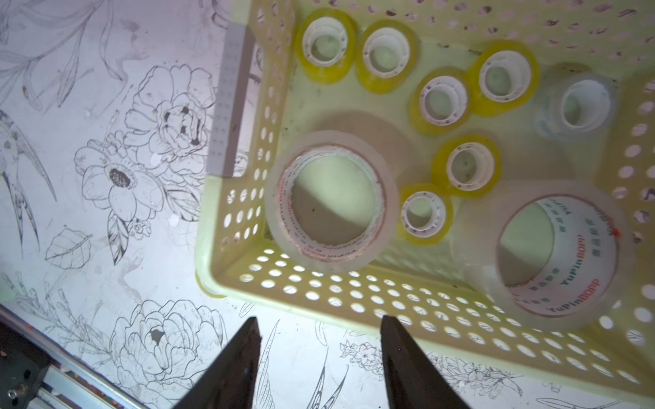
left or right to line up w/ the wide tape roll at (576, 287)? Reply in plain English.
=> Right, that's it.
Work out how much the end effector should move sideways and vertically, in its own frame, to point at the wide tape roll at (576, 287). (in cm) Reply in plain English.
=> The gripper should go 19.4 cm to the right and 4.6 cm down.
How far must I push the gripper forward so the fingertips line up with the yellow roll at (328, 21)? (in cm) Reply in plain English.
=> 16.5 cm or so.
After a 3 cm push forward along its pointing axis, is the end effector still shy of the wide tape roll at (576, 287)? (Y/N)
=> Y
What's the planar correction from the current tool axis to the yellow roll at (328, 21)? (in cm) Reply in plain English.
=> 0.4 cm to the right and 12.6 cm up.
